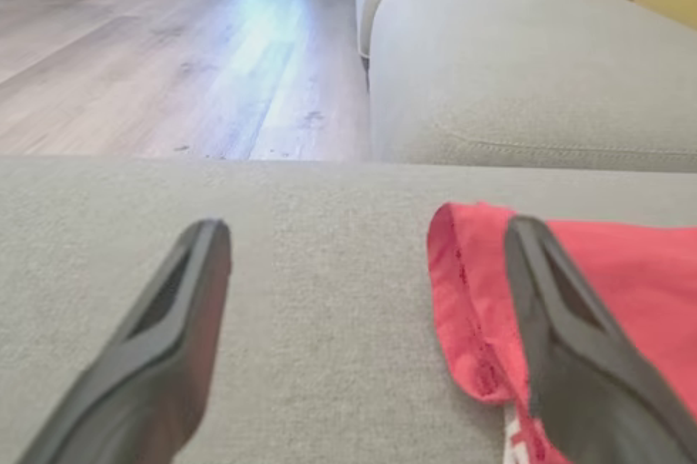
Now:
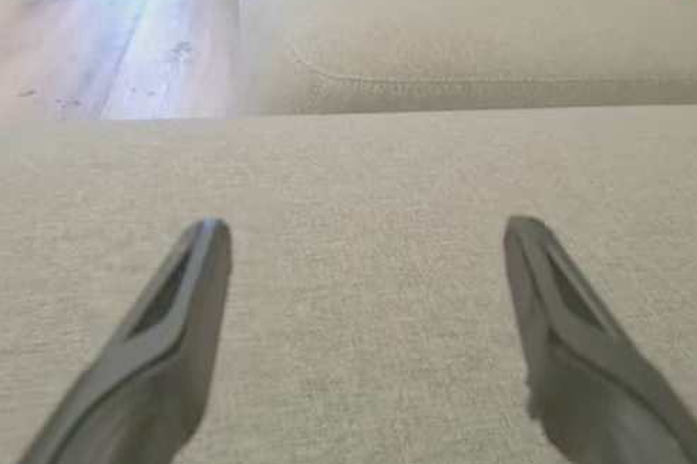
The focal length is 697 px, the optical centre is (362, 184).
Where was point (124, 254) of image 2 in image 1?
[333, 243]
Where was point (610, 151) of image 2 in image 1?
out of view
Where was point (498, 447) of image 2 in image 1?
hidden
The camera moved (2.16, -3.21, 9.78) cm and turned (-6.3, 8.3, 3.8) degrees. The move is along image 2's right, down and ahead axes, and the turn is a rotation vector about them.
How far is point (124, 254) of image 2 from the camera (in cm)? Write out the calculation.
In image 1: (333, 243)
Lens distortion: small
Corrected for the turn = (333, 243) rotated by (6.3, -8.3, -3.8) degrees = (232, 172)
Disparity in x = 232 − 124 = 108 px
Pixels from centre = 232 − 362 = -130 px
Depth = (focal length × move right − pixels from centre × move ahead) ÷ disparity = (697 × 2.16 − (-130) × 9.78) ÷ 108 = (1505.52 − (-1271.4)) ÷ 108 = 2776.92 ÷ 108 = 25.7 cm
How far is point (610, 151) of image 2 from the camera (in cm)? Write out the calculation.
In image 1: out of view, so can't triangulate
Estimated depth ≈ 36.0 cm
